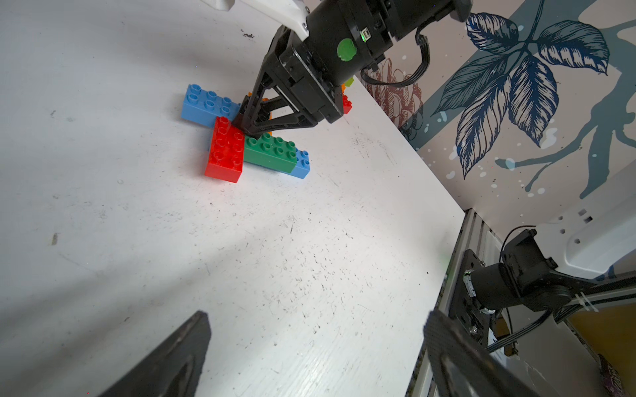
In the tool frame, what is the left/right and up/down move toward the blue brick at (x=206, y=106)?
A: 0.115 meters right / 0.059 meters up B: 0.115 meters right / 0.059 meters down C: 0.115 meters left / 0.059 meters down D: 0.115 meters left / 0.059 meters up
Answer: D: 0.115 meters left / 0.059 meters up
I need the approach-axis distance from the fingertips to the blue brick at (x=206, y=106).
A: 0.186 meters B: 0.589 meters C: 1.048 meters D: 0.331 meters
Answer: A: 0.186 meters
